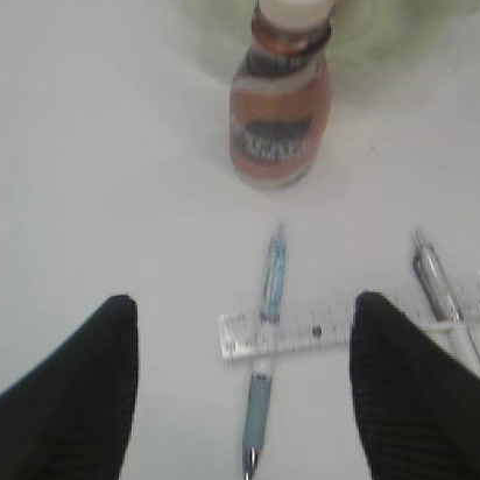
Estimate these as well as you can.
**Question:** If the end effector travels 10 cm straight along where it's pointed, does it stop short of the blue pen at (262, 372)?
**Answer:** Yep.

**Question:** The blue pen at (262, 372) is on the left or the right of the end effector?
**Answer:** Right.

